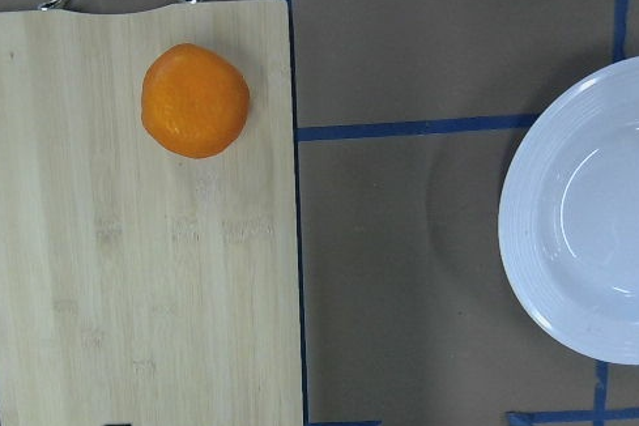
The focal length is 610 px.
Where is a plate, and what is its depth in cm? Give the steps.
Pixel: (588, 203)
Endpoints: (587, 77), (587, 354)
Span in the image = 354 − 77 = 277 px
Physical span ≈ 20.1 cm
Distance from the camera = focal length × physical span ÷ span in the image = 610 × 20.1 ÷ 277 = 44.3 cm
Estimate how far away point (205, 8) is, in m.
0.427
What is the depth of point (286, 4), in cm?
42.6
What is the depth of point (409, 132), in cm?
45.2
